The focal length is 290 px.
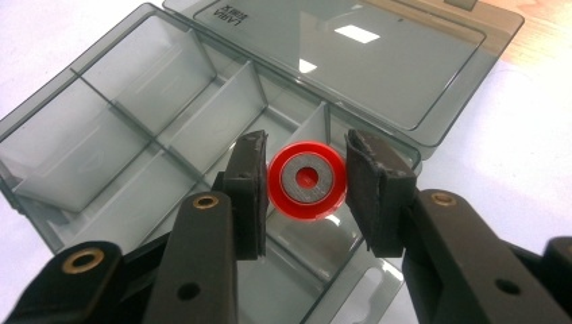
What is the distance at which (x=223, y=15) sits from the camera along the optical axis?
0.690 feet

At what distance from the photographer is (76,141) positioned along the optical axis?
0.506 feet

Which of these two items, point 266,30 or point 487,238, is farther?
point 266,30

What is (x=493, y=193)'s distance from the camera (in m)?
0.149

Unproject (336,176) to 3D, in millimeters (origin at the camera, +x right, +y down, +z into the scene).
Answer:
(16, 5, 92)

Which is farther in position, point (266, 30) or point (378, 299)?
point (266, 30)

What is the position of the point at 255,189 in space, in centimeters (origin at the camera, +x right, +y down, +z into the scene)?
(-0.8, 0.7, 7.6)

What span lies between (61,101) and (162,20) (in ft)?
0.266

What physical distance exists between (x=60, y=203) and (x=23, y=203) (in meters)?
0.023

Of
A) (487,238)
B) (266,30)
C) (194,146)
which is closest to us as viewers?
(487,238)

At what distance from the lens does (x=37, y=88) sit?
237 millimetres

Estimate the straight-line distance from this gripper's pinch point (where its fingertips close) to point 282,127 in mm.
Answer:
77

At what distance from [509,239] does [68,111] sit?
0.257 metres

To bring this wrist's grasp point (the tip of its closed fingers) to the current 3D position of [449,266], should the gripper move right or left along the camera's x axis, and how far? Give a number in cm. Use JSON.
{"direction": "right", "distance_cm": 2.2}

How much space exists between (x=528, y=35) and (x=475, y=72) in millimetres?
75

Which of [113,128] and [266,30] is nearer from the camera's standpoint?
[113,128]

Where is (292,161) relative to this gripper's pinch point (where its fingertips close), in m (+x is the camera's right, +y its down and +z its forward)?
(-0.007, -0.007, -0.019)

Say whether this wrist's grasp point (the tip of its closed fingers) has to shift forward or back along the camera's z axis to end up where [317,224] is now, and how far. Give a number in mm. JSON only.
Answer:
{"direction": "forward", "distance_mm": 43}

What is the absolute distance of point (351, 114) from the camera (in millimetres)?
134

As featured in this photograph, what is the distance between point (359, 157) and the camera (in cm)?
8.6

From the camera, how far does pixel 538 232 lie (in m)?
0.138

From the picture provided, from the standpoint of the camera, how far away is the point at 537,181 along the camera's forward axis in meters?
0.148

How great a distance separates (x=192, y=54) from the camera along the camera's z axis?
7.14 inches

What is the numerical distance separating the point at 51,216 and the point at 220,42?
13.0 centimetres

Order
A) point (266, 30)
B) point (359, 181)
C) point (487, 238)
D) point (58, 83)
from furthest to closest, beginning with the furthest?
1. point (266, 30)
2. point (58, 83)
3. point (359, 181)
4. point (487, 238)

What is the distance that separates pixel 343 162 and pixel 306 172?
0.039 ft

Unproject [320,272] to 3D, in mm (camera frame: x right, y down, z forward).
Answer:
(17, 55, 145)
